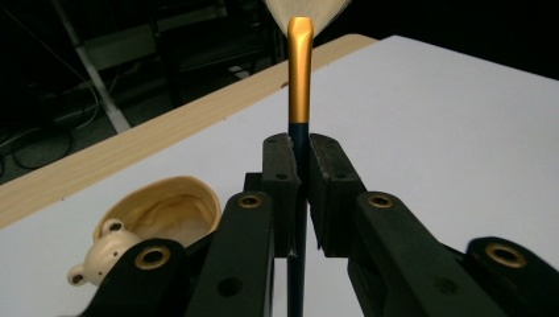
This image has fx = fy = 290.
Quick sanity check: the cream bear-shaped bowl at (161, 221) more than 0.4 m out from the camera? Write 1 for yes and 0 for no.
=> 0
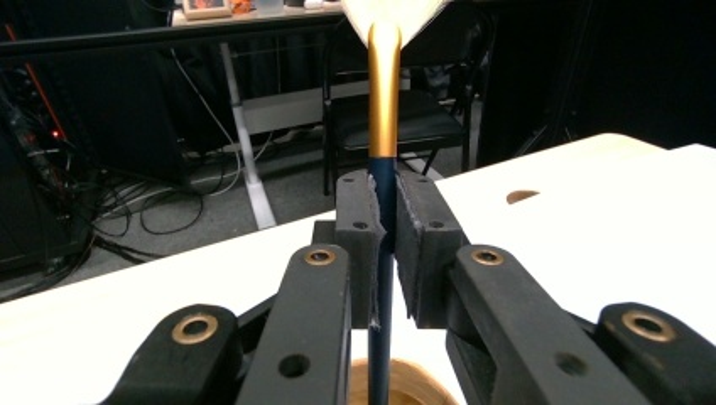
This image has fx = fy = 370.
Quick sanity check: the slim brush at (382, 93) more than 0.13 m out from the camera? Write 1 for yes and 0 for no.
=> 0
